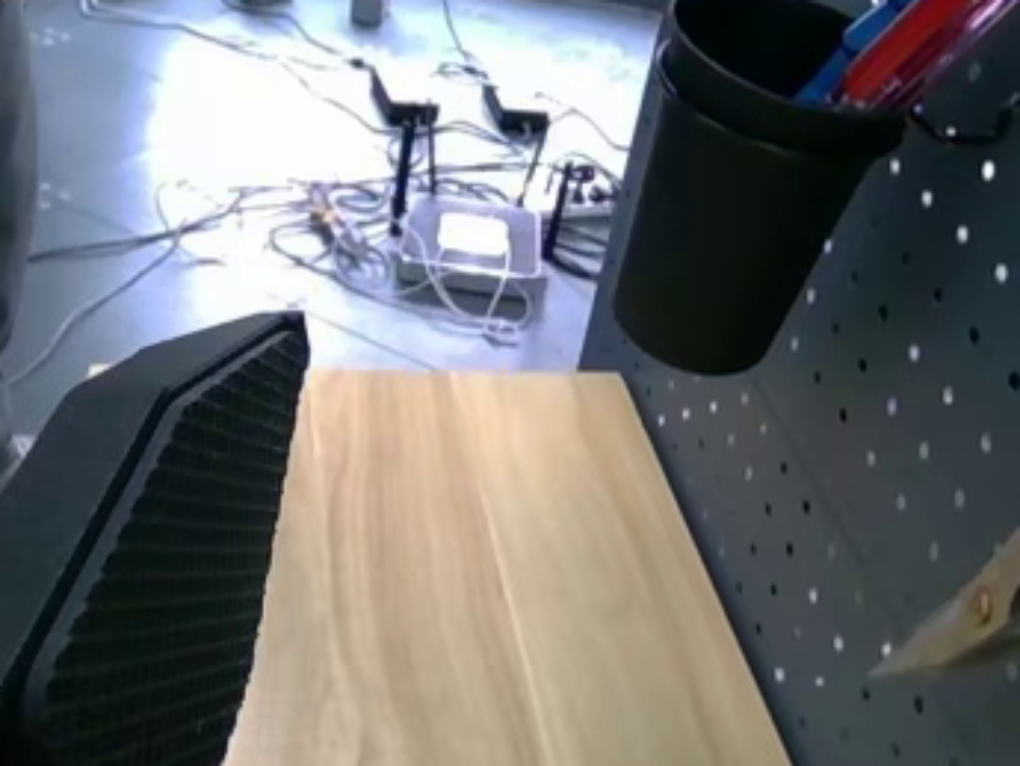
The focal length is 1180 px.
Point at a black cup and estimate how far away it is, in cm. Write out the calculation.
Position in the image: (749, 178)
Edges: (645, 165), (846, 200)
Size in the image = √((846 − 645)² + (200 − 165)²) = 204 px
True size ≈ 6.2 cm
Depth = focal length × true size ÷ size in the image = 1180 × 6.2 ÷ 204 = 35.9 cm
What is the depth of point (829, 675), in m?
0.446
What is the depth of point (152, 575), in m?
0.070
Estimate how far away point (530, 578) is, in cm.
52.5
